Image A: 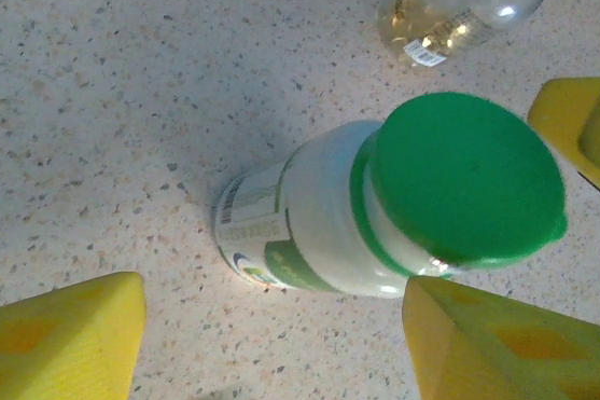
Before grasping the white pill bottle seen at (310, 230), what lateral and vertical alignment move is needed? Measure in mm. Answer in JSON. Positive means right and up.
{"right_mm": 10, "up_mm": 1}
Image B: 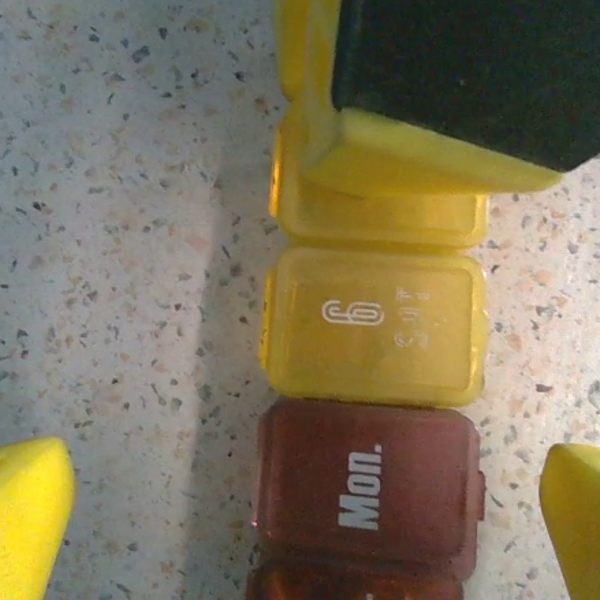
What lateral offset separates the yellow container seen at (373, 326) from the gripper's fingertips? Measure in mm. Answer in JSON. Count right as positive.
{"right_mm": 12}
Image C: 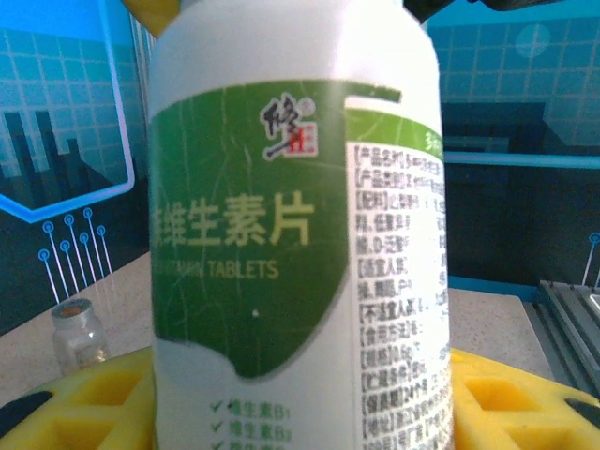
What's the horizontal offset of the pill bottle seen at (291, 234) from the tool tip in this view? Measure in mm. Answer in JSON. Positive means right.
{"right_mm": -2}
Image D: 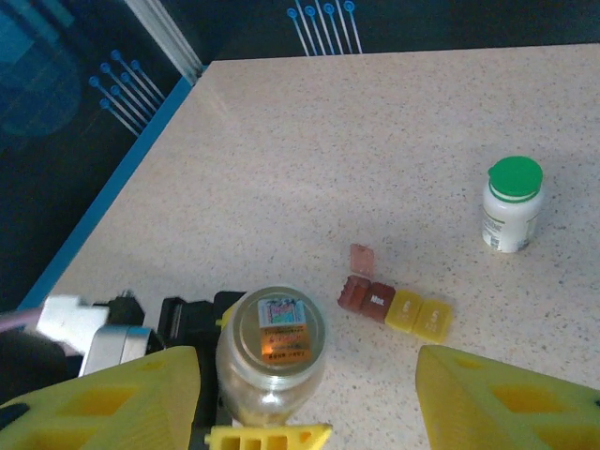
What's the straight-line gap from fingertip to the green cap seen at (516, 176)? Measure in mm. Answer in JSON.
{"estimate_mm": 295}
